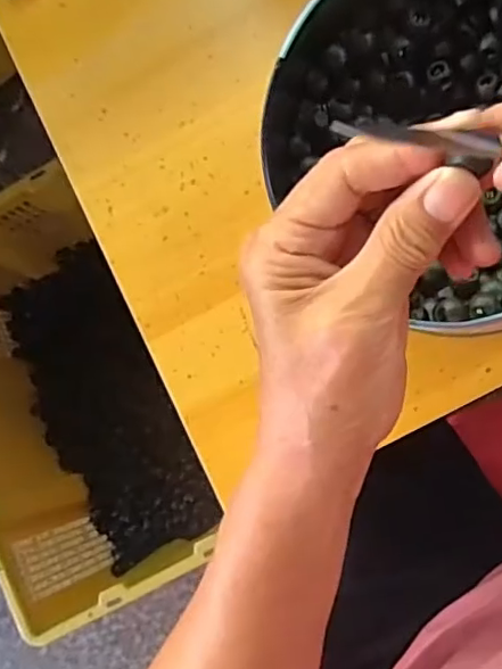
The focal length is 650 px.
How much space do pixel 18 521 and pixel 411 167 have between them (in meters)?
0.727

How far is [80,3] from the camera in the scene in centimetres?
44.6

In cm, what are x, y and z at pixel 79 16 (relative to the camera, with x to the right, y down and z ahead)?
(-10.5, -20.3, 44.5)

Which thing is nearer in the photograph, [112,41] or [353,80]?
[353,80]

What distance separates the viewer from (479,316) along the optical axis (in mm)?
302

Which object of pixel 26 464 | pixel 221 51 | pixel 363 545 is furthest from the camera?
pixel 26 464

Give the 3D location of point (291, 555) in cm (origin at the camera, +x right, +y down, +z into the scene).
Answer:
(1.8, 9.0, 26.4)

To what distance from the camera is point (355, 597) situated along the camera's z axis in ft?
1.500

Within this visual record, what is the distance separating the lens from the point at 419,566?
0.468 meters

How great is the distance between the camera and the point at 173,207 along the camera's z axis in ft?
1.355

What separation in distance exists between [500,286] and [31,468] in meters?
0.712

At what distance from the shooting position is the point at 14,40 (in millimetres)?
457

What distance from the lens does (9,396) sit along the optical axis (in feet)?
2.943

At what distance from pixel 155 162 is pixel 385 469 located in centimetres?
27.2

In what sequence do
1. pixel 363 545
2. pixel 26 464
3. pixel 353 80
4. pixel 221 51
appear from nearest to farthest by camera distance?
pixel 353 80 → pixel 221 51 → pixel 363 545 → pixel 26 464

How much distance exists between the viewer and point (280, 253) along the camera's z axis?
22.4cm

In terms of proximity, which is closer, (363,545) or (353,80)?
(353,80)

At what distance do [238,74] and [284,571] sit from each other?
29.4 centimetres

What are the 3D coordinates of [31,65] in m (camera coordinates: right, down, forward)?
(-0.135, -0.171, 0.449)

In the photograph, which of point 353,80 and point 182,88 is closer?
point 353,80

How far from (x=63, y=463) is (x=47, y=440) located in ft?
0.120

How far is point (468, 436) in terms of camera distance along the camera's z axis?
2.042ft
